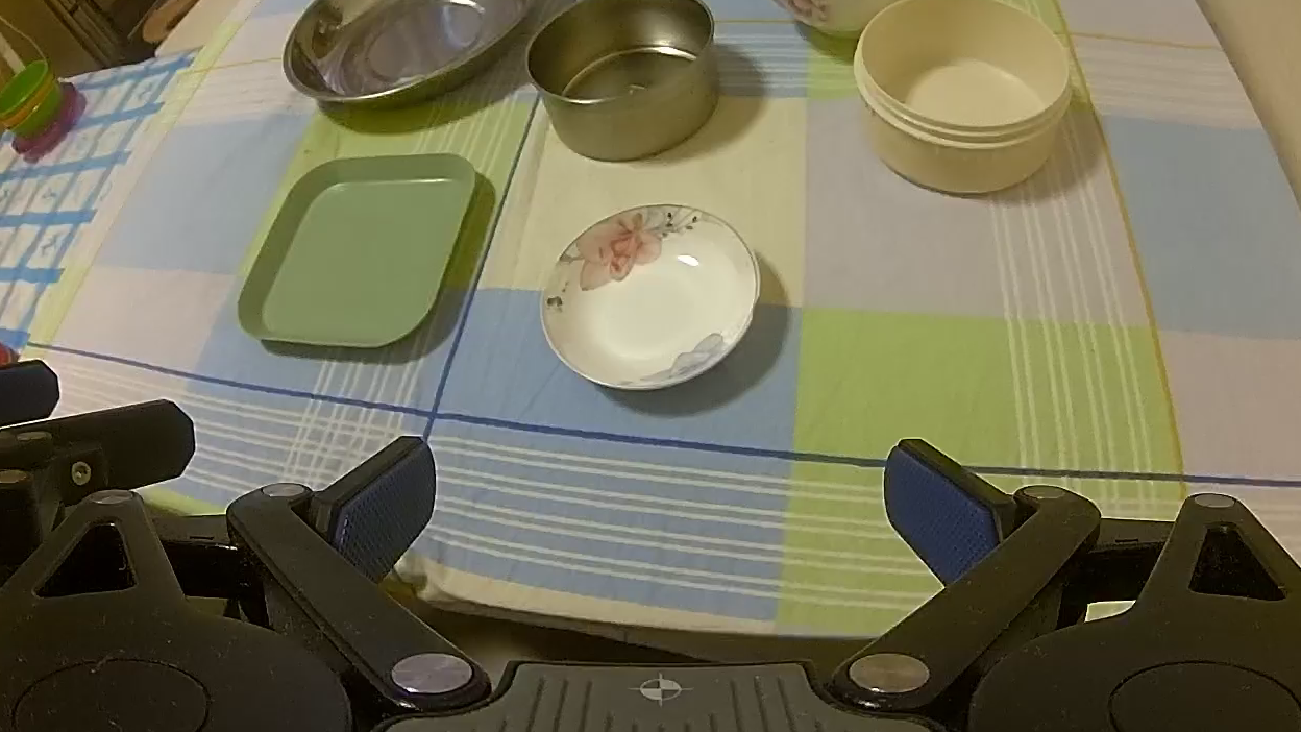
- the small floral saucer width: 10.4 centimetres
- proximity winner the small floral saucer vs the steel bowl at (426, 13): the small floral saucer
